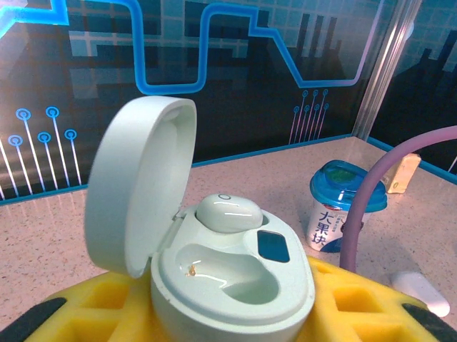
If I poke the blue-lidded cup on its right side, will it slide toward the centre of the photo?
yes
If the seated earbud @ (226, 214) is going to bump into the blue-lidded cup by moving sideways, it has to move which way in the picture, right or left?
right
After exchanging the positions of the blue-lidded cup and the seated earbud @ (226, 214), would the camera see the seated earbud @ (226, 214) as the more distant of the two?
yes
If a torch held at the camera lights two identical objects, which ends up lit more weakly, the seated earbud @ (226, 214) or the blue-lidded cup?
the blue-lidded cup
